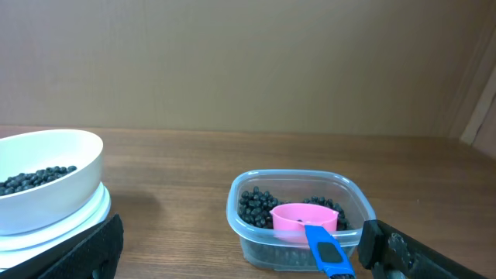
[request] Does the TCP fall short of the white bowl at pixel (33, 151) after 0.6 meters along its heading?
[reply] no
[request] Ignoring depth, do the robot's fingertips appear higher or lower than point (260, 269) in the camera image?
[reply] The robot's fingertips are higher in the camera image.
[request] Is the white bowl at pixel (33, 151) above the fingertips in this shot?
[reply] Yes.
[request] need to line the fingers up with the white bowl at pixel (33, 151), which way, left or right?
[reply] Left, as far as I can tell.
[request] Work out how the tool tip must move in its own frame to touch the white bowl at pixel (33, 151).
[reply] It's 0.307 meters left, 0.094 meters down and 0.245 meters forward in the gripper's frame.
